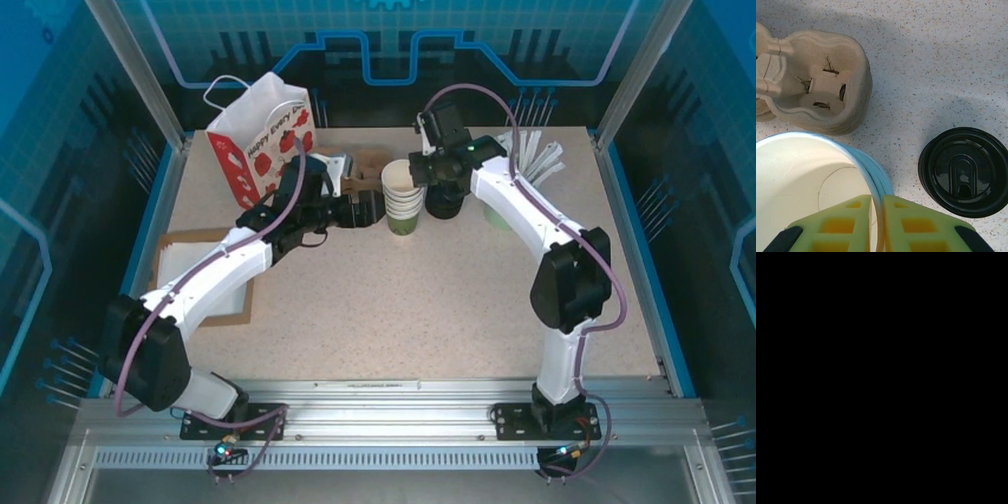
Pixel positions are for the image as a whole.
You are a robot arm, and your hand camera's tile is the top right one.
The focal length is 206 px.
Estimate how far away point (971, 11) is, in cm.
32.0
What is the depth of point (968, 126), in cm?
28.1
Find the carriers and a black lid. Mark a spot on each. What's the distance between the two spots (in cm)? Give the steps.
Carriers: pixel (784, 84), depth ~ 23.0 cm
Black lid: pixel (967, 179), depth ~ 22.3 cm
Difference across the image ~ 22.8 cm
Depth difference = 23.0 - 22.3 = 0.7 cm
Distance = sqrt(difference across the image**2 + depth difference**2) = sqrt(22.8**2 + 0.7**2) = 22.8 cm
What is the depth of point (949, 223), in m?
0.064
